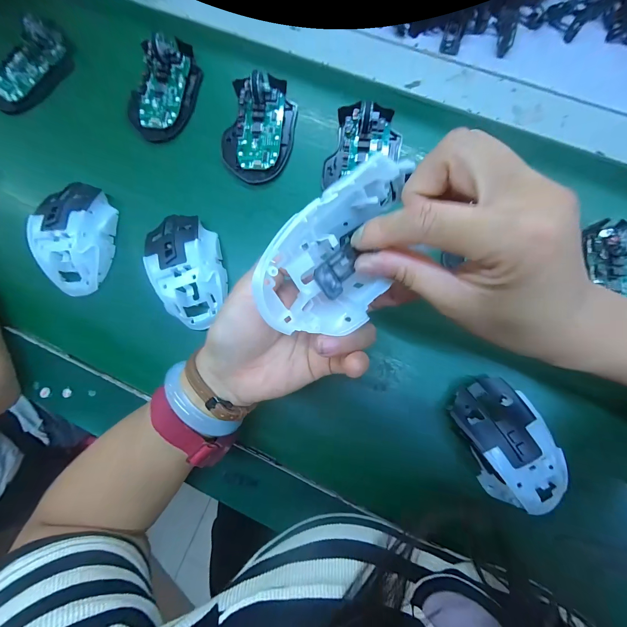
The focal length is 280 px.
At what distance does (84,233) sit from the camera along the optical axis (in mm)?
274

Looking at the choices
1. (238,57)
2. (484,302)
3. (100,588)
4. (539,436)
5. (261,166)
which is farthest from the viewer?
(238,57)

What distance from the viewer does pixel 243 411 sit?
19.8 centimetres

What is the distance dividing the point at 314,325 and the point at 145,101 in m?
0.343

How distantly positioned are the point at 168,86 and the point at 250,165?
0.137m

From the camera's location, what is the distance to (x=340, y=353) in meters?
0.159

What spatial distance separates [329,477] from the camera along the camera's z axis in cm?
26.4

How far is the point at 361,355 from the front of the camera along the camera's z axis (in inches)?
6.41

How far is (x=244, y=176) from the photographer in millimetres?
302

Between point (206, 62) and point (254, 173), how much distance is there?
15.4 centimetres

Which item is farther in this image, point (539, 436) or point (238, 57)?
point (238, 57)

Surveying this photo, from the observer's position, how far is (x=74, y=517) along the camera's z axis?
21.2 centimetres

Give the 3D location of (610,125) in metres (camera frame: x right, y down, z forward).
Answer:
(0.307, -0.194, 0.289)

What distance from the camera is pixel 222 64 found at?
32.4cm

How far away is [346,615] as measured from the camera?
0.141 m

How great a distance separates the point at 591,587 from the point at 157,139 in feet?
1.931

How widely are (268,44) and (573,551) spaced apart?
586 millimetres

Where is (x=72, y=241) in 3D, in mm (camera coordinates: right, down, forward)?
(-234, -70, 271)

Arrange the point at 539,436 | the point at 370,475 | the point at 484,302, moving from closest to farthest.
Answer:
1. the point at 484,302
2. the point at 539,436
3. the point at 370,475

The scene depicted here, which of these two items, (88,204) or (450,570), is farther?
(88,204)

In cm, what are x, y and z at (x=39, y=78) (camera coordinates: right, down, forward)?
(-32.0, -27.3, 32.6)

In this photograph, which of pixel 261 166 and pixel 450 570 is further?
pixel 261 166

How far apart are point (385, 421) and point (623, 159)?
35.4 centimetres
